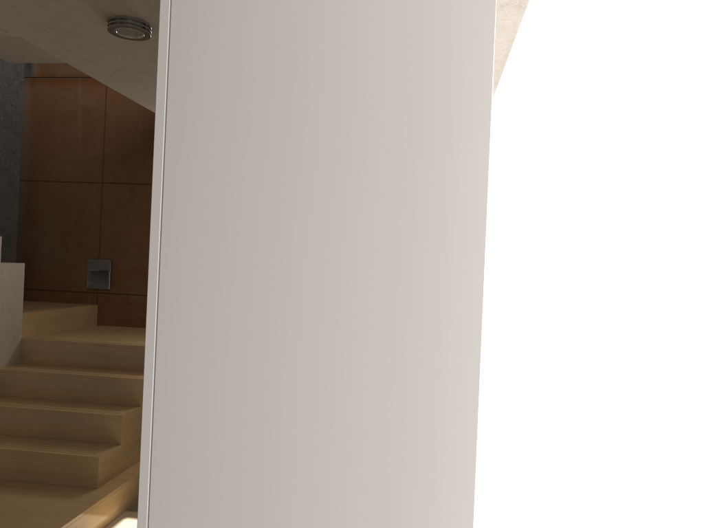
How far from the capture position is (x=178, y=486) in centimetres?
110

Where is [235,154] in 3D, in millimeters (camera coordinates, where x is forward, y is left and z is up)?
(1090, 208, 196)

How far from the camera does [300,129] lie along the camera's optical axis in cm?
108

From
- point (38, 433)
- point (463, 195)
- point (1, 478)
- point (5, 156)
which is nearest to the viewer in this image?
point (463, 195)

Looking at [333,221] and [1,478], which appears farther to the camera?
[1,478]

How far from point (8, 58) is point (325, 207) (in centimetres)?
392

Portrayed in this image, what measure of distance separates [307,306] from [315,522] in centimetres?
38

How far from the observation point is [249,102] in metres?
1.09

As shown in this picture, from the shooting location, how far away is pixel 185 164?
1.10m

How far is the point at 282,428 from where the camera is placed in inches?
42.4

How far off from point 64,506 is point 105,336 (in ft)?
5.38

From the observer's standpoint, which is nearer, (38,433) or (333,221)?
(333,221)

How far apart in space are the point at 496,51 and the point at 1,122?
4.44 metres

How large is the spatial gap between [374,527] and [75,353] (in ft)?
12.6

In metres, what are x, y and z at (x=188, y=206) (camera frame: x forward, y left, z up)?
(1.10, 0.29, 0.10)

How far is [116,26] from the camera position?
249 centimetres

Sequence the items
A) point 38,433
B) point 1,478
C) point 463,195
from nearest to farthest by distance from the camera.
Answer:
1. point 463,195
2. point 1,478
3. point 38,433

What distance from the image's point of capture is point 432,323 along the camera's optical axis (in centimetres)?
104

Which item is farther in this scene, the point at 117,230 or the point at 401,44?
the point at 117,230

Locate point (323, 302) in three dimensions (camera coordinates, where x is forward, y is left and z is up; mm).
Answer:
(1068, 50, -68)

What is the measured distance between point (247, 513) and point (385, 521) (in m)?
0.25

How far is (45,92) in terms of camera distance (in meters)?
5.46

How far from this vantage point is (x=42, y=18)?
2537 mm
